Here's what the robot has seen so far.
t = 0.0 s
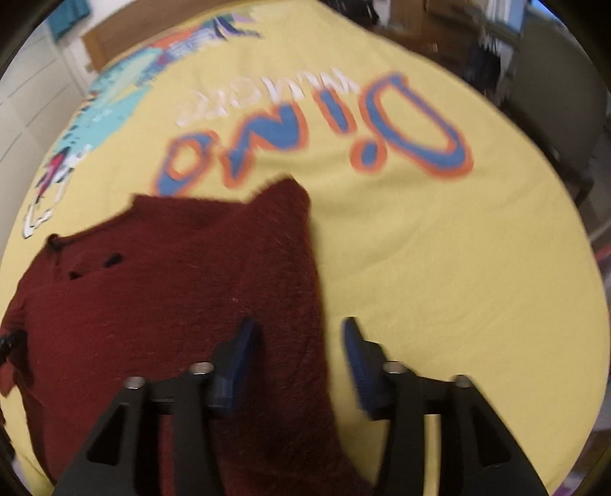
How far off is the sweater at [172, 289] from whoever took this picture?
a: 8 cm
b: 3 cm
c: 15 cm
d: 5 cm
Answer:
c
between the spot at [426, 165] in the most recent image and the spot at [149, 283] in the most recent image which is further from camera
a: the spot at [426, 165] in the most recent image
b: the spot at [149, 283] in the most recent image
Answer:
a
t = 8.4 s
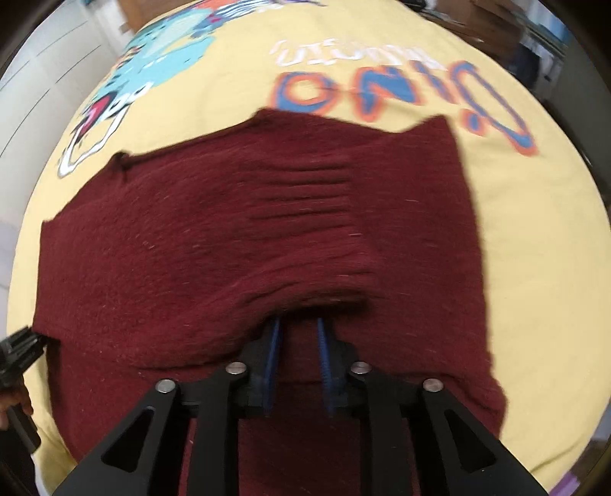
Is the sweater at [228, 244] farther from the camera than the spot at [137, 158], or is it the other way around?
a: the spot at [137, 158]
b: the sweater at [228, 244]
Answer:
a
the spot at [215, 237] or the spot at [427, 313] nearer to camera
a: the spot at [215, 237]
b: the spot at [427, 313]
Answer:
b
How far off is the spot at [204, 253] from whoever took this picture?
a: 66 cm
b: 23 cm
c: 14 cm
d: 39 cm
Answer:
c
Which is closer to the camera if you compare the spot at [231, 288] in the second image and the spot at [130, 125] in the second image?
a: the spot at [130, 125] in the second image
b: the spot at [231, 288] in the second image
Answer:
b
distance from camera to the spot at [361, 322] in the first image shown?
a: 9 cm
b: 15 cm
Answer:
b
